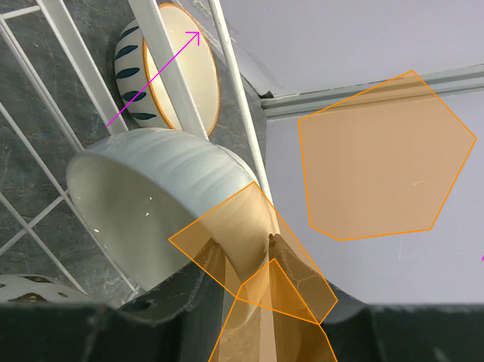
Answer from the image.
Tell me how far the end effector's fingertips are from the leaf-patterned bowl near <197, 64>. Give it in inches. 9.3
